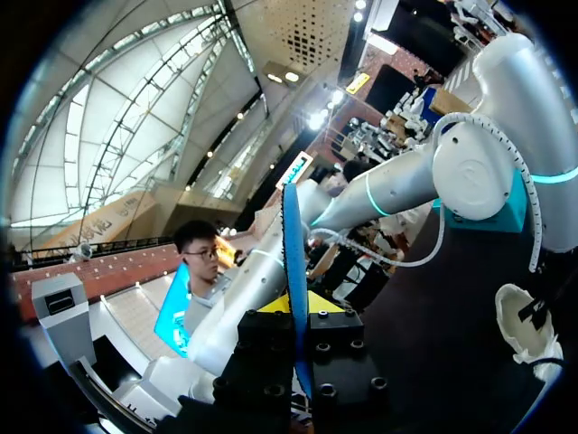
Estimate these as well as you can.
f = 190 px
Relative to the camera, the spot at (161, 208) sits at a depth of 4.27 m.
Relative to the camera, the spot at (427, 309) sits at a depth of 0.49 m.
Relative to the camera, the spot at (198, 200) sits at a depth of 5.57 m.
Relative to the camera, the spot at (324, 153) sits at a depth of 6.36 m.
Relative to the camera, the spot at (265, 104) sits at a depth of 5.69 m.
